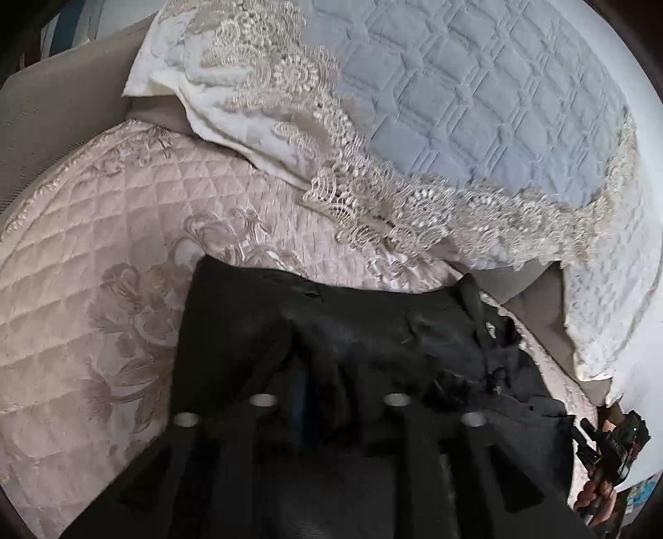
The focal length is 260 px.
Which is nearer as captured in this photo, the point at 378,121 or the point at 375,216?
the point at 378,121

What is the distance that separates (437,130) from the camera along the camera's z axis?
0.641 ft

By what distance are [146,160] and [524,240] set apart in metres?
0.433

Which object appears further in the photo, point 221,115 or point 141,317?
point 221,115

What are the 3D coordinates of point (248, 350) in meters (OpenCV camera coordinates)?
(-0.041, 0.036, 0.122)

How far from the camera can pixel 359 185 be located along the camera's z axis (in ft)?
0.764

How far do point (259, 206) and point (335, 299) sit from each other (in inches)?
4.25

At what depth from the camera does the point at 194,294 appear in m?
0.134

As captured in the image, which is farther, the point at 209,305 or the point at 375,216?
the point at 375,216

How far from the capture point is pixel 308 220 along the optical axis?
0.772ft

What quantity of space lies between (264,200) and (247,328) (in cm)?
13.7

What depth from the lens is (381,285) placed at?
23.9 cm

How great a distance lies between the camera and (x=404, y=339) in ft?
0.635

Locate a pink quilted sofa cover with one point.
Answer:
[104,249]

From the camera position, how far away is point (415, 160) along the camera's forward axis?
21.3 cm

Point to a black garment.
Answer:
(332, 324)

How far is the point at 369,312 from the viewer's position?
0.194 metres

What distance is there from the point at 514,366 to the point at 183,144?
50.3 cm

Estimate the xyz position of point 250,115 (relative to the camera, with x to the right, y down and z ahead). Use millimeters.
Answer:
(-75, -157, 198)
